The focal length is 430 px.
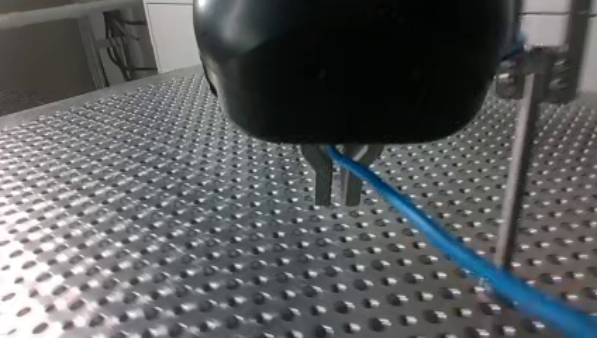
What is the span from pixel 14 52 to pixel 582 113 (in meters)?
2.693

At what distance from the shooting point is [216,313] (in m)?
0.223

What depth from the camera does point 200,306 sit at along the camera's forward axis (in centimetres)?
22.9

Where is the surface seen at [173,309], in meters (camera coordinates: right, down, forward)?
(-0.069, 0.067, 0.228)

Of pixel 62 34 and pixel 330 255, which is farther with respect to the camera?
pixel 62 34

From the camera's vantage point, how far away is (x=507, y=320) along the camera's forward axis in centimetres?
20.8

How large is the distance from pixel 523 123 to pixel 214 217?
206mm

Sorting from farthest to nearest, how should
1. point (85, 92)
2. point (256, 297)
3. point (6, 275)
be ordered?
point (85, 92) → point (6, 275) → point (256, 297)

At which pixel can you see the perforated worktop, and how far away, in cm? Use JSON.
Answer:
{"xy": [141, 211], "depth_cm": 31.8}

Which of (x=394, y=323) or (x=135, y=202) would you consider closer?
(x=394, y=323)

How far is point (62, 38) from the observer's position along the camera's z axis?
7.995ft

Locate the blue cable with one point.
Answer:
(430, 227)

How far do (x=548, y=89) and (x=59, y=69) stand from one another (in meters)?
2.830

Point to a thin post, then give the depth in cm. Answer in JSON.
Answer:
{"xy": [516, 175], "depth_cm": 19.5}

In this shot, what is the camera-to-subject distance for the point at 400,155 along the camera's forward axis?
37.9cm

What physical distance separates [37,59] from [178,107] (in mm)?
2354

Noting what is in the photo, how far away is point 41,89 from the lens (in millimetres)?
2459

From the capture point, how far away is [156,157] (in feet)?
1.331

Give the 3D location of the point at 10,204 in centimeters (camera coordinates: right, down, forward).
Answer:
(-23.2, 1.8, 33.9)

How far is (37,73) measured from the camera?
241.6 cm
